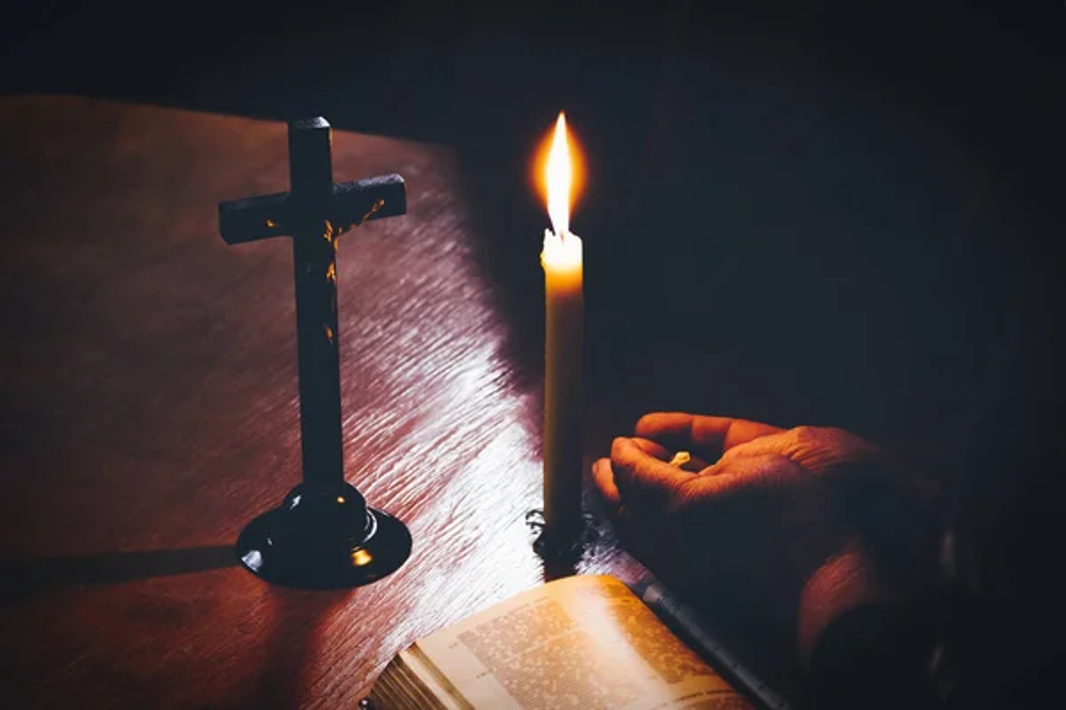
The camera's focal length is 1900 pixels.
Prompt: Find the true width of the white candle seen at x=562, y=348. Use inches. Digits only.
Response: 0.8

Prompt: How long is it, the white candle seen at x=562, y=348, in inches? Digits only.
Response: 8.3

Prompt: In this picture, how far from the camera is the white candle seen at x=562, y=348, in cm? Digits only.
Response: 95.6

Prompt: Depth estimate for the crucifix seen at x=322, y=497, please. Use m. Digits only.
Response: 0.985

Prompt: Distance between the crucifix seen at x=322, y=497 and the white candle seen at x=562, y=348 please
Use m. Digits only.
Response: 0.149

